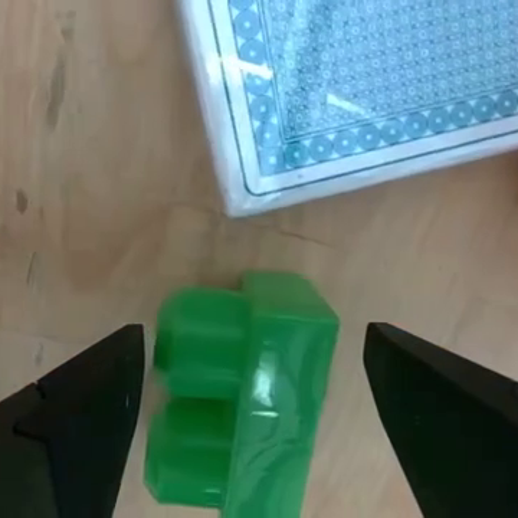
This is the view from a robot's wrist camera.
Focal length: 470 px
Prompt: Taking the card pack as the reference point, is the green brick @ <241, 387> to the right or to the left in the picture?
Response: left

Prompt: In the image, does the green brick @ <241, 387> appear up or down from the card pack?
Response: down

